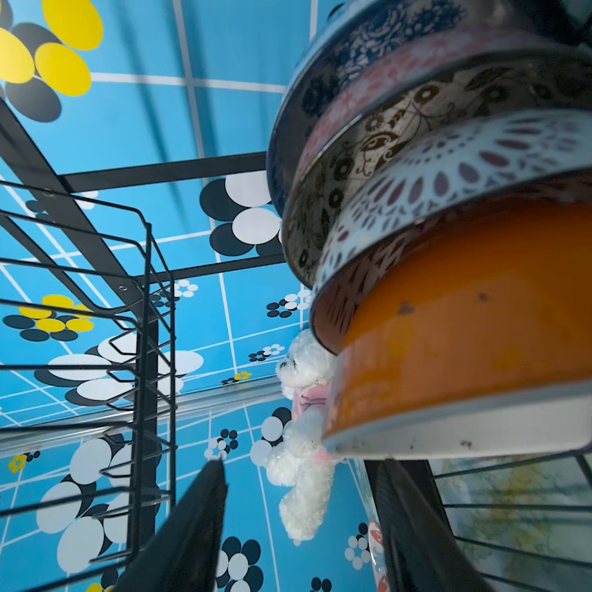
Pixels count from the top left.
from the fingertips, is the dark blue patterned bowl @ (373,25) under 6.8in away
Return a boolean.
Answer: True
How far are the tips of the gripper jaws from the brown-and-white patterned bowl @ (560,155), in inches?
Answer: Approx. 3.7in.
